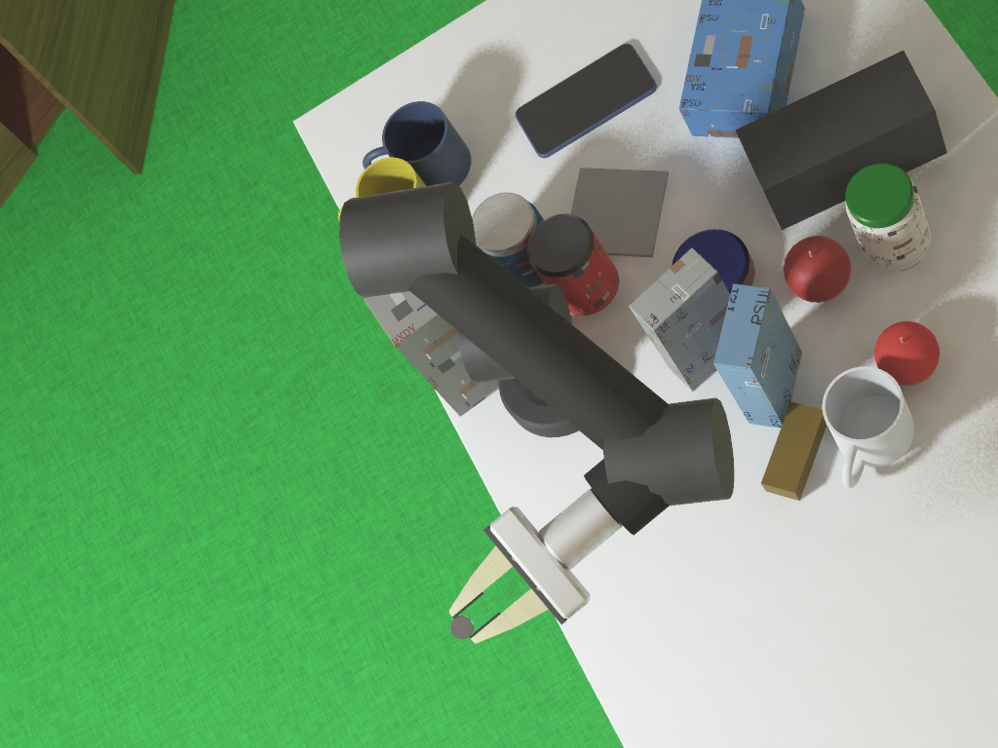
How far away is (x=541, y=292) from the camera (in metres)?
2.187

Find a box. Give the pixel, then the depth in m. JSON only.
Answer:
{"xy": [757, 355], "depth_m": 2.123}

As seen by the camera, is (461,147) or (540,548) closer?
(540,548)

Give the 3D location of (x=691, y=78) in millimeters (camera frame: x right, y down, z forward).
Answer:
(210, -323, 2372)

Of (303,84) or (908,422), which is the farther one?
(303,84)

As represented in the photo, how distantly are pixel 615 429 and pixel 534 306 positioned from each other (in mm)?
129

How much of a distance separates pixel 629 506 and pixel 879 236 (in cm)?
48.6

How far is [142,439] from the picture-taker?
3.452 metres

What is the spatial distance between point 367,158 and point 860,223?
1.917 feet

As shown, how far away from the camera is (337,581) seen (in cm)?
324.9

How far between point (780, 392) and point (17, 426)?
5.586 feet

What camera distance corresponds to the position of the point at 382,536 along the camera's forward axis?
3254mm

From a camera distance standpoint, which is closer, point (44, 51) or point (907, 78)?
point (907, 78)

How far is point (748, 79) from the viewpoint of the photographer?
7.707 feet

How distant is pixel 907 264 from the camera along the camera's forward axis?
226.2cm

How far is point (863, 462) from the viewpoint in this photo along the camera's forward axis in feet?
7.187

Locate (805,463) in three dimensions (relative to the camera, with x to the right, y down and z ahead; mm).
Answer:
(311, 91, 2205)

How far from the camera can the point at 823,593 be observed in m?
2.175
